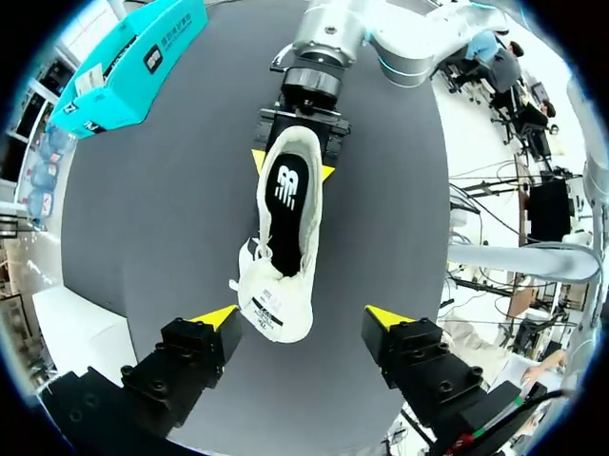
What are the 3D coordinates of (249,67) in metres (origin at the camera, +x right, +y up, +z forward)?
(-0.111, 0.344, 0.303)

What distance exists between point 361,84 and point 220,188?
0.36m

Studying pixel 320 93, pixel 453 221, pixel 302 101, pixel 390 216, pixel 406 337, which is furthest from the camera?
pixel 453 221

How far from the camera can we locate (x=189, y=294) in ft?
0.95

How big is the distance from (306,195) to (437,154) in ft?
1.12

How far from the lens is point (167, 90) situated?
0.908 ft

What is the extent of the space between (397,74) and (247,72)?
0.29 m

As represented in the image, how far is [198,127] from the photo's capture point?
0.955ft

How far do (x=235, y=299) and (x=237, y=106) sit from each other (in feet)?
1.11

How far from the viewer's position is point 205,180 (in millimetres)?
294

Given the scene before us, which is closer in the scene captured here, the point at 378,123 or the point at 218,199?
the point at 218,199

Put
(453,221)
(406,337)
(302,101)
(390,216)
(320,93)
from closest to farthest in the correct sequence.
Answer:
(406,337) < (320,93) < (302,101) < (390,216) < (453,221)

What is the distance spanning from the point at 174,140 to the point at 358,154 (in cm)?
33.8

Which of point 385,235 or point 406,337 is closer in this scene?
point 406,337

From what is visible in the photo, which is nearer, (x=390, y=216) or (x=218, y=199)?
(x=218, y=199)

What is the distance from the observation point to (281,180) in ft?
0.90

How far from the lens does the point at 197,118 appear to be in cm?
29.0

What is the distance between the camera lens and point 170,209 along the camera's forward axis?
0.28 meters

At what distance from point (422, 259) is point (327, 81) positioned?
35.5 cm

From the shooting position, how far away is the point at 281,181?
0.27 meters

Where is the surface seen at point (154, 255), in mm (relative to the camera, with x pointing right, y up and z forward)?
(-258, -39, 280)

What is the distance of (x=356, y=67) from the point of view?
0.34 meters

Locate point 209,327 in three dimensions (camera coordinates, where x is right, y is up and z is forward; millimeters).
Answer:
(-42, -43, 77)
